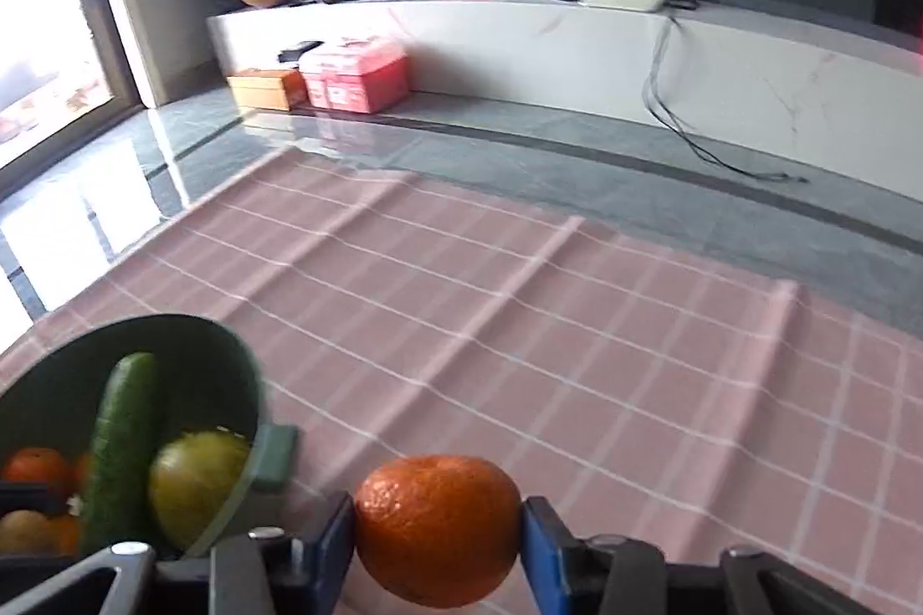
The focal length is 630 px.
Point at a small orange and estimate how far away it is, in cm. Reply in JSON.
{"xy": [437, 520], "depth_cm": 13.2}
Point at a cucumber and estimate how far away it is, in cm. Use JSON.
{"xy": [125, 441], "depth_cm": 28.6}
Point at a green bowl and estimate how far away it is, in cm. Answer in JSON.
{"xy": [208, 369], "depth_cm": 33.3}
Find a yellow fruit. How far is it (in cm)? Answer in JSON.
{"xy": [195, 471], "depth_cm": 27.3}
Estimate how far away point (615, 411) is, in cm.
34.5
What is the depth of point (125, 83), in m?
2.24
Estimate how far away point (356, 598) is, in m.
0.28
